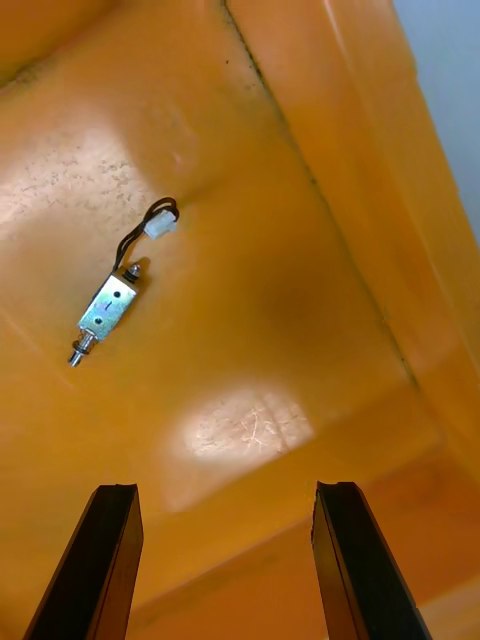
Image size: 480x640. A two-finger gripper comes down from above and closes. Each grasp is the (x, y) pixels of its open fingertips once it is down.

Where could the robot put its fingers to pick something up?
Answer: [[78, 268], [157, 307]]

